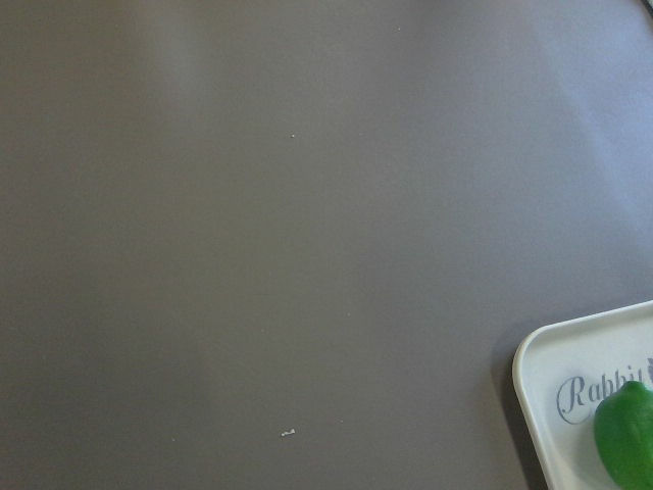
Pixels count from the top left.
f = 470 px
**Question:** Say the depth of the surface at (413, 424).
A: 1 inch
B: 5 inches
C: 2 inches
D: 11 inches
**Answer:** D

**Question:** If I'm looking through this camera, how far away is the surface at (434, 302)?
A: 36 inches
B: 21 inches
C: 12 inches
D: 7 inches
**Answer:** C

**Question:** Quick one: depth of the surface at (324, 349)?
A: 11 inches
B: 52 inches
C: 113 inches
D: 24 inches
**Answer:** A

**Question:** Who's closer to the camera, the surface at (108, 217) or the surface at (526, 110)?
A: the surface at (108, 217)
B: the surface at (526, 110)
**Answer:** A

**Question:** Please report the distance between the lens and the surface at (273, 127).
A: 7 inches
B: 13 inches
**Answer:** B

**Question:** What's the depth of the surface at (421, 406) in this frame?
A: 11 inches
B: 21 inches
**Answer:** A

